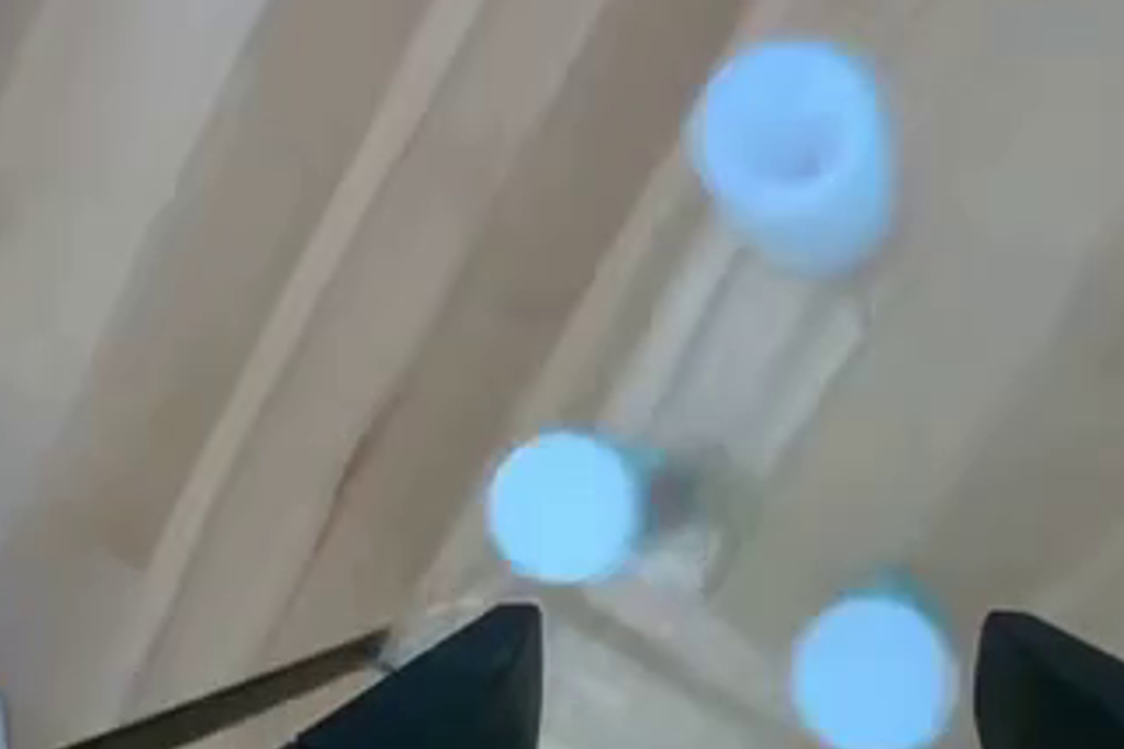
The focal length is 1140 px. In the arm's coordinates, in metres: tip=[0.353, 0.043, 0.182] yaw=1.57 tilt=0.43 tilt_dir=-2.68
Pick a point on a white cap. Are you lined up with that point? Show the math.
White cap: pixel (569, 516)
Going straight down, the gripper lands at: (824, 603)
Offset right in the image ≈ -0.044 m
Offset up in the image ≈ 0.015 m
Image right, in the arm's axes = (cos(yaw), sin(yaw)) = (cos(1.57), sin(1.57)) = (0.001, 1.000)
Image up, in the arm's axes = (-sin(yaw), cos(yaw)) = (-1.000, 0.001)
Move = offset right · image right + offset up · image up = -0.044 · (0.001, 1.000) + 0.015 · (-1.000, 0.001) = (-0.015, -0.044) m
Target = tip + move = (0.353, 0.043) + (-0.015, -0.044) = (0.338, -0.001) m
Length of the move = √((-0.015)² + (-0.044)²) = 0.046 m
Lined up (within 0.02 m)? 0.046 ≥ 0.02, so no
